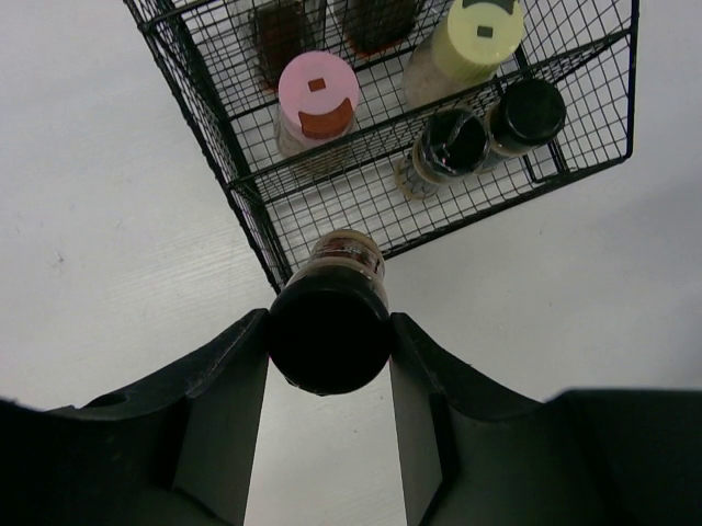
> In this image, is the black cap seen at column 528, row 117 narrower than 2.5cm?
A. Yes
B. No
B
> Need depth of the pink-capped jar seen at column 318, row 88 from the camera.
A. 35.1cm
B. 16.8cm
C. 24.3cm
C
